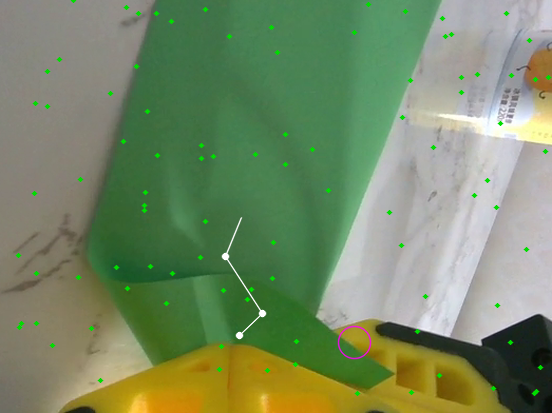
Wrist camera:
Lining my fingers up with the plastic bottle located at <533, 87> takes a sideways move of 19.7 cm right.
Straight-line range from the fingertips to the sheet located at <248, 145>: 5.0 cm.
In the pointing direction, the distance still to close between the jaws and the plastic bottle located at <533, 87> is 21.8 cm.
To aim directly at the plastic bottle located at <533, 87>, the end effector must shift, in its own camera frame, up.
